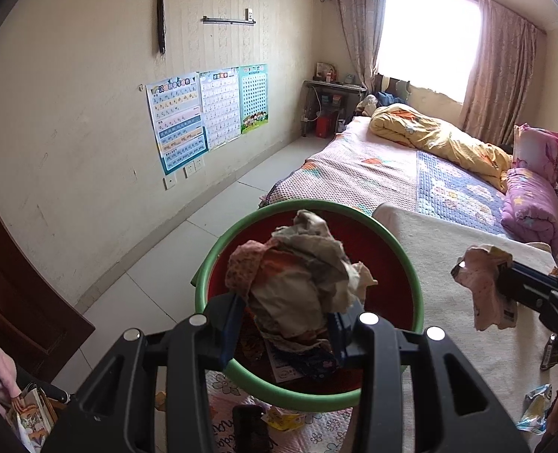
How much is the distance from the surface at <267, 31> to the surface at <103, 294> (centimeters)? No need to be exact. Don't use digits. Two hundred twenty-five centimetres.
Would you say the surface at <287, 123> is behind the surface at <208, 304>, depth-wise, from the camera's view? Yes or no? Yes.
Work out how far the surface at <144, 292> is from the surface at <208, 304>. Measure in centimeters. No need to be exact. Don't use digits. One hundred twenty-seven centimetres.
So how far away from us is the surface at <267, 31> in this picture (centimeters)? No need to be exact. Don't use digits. One hundred thirty-eight centimetres.
